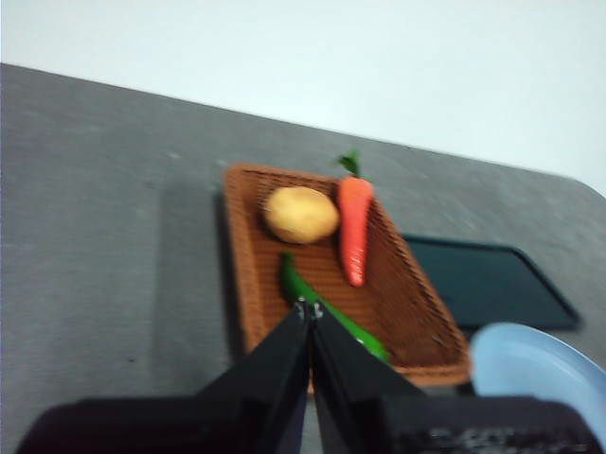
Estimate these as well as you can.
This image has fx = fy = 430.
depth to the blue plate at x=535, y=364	474 mm
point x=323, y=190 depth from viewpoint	520 mm
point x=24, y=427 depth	267 mm
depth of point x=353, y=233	479 mm
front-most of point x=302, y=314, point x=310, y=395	point x=302, y=314
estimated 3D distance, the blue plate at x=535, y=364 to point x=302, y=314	452 mm
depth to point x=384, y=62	768 mm
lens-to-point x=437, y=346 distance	379 mm
